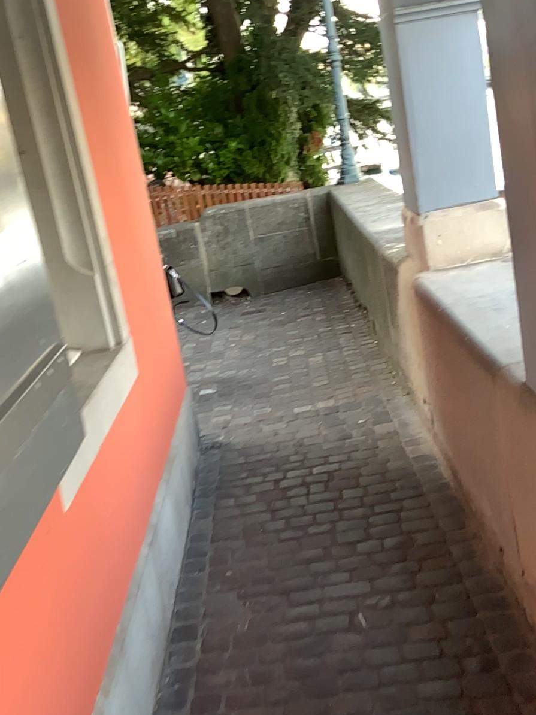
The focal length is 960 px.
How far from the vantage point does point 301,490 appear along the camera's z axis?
368 centimetres

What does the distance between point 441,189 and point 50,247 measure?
185cm

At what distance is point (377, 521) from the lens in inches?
129

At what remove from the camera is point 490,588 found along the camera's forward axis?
2.74m

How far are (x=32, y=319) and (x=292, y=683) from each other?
3.94 feet

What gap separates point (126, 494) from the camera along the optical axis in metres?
2.74

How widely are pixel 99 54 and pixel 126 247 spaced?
2.51 ft

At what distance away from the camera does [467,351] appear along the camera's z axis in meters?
2.74

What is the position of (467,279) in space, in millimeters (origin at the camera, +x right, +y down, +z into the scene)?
(689, -270, 3349)

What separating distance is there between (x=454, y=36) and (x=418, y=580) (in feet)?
6.43

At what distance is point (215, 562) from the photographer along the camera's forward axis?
3.20 meters

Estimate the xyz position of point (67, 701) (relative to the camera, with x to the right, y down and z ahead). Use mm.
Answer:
(-392, 676, 1849)

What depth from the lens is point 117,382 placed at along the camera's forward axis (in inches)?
115

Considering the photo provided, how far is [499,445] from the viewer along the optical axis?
7.88 ft

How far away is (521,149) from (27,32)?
159cm

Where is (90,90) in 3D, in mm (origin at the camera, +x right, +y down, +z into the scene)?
(-617, -926, 3314)

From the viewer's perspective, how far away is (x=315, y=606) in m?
2.79
